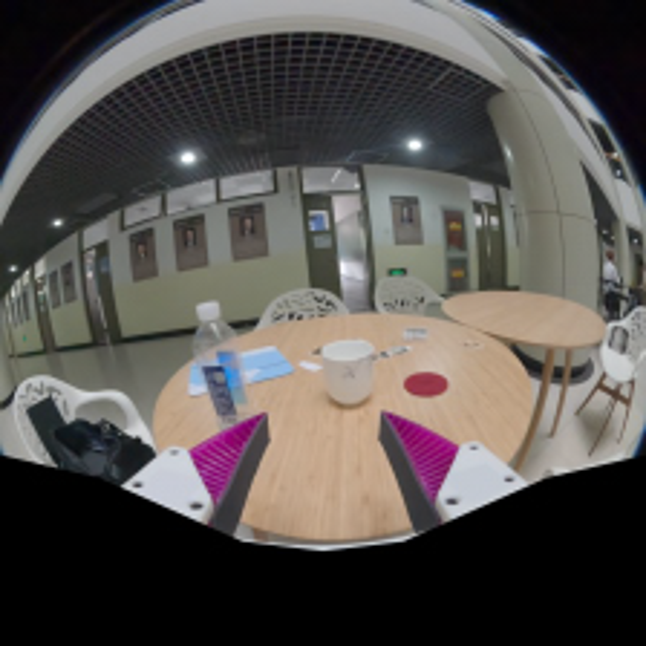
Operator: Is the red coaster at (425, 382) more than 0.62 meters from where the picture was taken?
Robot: No
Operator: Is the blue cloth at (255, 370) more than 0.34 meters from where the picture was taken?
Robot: Yes
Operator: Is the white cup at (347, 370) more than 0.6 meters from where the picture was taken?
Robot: No
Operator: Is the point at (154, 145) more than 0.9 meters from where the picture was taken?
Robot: Yes
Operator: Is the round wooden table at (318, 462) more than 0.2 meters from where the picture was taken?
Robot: Yes
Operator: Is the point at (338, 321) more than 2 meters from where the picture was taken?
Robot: No
